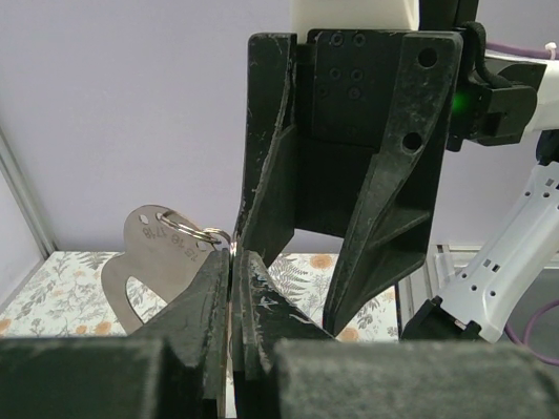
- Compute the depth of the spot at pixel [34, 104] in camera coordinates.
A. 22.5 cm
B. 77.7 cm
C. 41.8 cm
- B
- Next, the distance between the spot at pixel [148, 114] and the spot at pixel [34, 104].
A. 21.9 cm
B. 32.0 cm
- A
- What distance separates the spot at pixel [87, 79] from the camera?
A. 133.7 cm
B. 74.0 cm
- B
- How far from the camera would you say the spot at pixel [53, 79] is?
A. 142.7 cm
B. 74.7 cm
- B
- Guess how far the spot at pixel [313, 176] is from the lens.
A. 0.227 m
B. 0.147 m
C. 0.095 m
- A
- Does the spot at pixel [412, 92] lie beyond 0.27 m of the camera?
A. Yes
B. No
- B
